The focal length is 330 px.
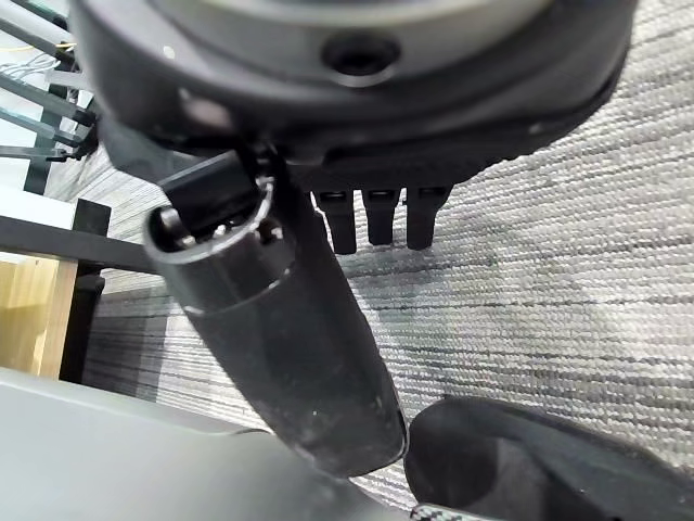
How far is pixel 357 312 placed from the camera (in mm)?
82

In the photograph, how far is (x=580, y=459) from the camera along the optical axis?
12.0cm

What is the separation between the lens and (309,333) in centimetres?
6.8

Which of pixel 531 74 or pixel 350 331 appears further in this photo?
pixel 350 331

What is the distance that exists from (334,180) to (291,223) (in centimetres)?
1.6

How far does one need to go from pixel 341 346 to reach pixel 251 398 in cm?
2.3

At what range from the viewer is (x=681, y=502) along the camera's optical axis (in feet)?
0.320

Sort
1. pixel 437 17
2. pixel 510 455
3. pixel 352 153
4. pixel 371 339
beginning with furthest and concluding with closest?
pixel 510 455
pixel 371 339
pixel 352 153
pixel 437 17

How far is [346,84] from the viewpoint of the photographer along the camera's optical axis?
0.046 metres

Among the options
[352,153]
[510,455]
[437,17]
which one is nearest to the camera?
[437,17]

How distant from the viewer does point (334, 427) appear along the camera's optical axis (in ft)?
0.266

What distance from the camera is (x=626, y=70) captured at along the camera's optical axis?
0.528 feet

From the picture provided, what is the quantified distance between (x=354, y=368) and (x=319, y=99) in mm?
57

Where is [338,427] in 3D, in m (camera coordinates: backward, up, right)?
(-0.082, -0.039, -0.002)

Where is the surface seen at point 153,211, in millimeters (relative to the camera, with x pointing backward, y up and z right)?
(-64, 12, -37)

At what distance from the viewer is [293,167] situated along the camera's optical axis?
0.216 ft

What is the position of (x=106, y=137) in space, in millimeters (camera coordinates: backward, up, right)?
(-58, 24, -42)

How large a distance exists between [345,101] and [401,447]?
103mm

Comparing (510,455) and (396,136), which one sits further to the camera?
(510,455)

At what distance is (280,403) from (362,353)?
0.073 ft

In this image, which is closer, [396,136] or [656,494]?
[396,136]

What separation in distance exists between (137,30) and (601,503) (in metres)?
0.171

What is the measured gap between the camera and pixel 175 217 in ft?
0.204
